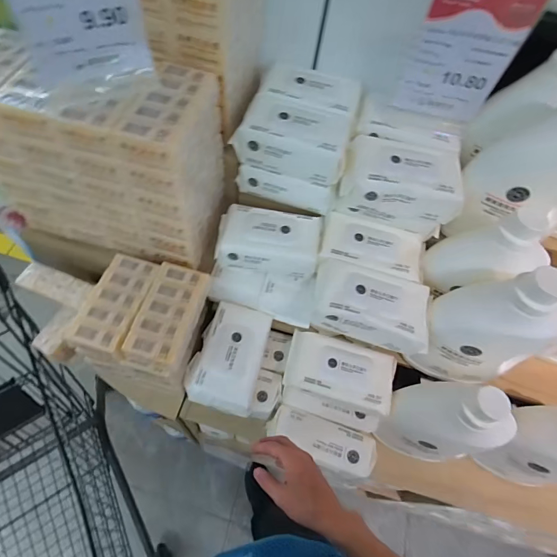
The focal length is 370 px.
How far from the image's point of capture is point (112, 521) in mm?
871

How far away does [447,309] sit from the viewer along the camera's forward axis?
24.83 inches

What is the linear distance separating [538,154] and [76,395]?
1132mm

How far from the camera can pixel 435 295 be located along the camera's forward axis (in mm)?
681

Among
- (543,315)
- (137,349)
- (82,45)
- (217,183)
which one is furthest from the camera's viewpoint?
(217,183)

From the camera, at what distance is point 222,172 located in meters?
0.691

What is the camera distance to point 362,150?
61.9 centimetres

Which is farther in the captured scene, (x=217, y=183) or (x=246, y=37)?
(x=217, y=183)

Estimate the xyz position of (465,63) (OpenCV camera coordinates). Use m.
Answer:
(0.287, -0.332, 0.559)

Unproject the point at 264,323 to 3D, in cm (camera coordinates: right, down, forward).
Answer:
(-2.8, 8.6, 71.6)

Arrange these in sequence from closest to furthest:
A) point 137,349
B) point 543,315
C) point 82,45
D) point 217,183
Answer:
point 82,45 < point 543,315 < point 137,349 < point 217,183

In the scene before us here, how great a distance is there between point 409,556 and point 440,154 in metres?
1.437

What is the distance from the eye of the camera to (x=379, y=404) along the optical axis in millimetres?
669

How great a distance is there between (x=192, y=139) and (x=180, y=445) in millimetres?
1269

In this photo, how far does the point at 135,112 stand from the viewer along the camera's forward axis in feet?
1.549

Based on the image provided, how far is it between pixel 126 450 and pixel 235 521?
19.65 inches

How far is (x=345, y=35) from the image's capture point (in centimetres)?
63.2

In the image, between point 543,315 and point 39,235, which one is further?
point 39,235

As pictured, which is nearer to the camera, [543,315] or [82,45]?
[82,45]

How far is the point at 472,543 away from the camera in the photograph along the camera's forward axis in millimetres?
1587

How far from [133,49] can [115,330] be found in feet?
1.357

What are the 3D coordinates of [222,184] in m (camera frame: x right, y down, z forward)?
(-0.113, -0.189, 0.715)

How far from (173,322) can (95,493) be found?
0.590 metres
